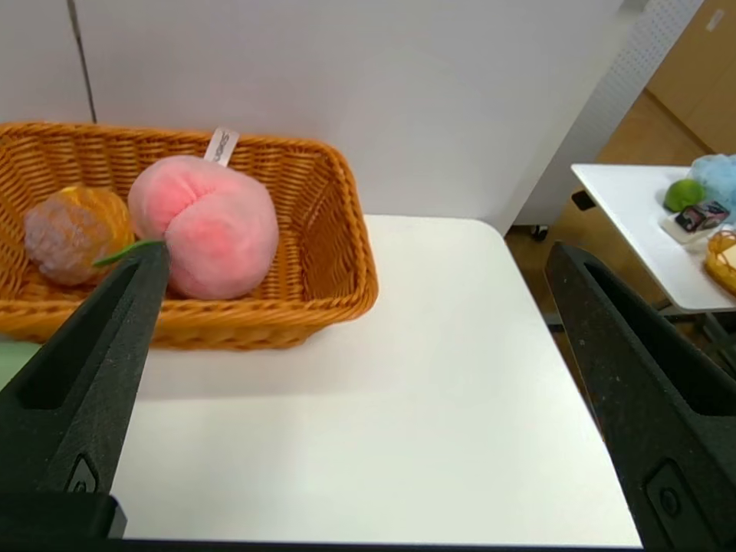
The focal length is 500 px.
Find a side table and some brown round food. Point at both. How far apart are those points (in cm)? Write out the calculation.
Side table: at (630, 207), depth ≈ 108.7 cm
Brown round food: at (74, 231), depth ≈ 34.2 cm
Difference in the image plane ≈ 87.0 cm
Depth difference = 108.7 − 34.2 = 74.5 cm
Distance = √(difference in the image plane² + depth difference²) = √(87.0² + 74.5²) = 114.5 cm
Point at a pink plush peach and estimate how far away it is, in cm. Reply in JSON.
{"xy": [208, 223], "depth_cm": 34.4}
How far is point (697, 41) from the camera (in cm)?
250.4
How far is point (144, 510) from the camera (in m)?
0.307
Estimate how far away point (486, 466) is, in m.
0.363
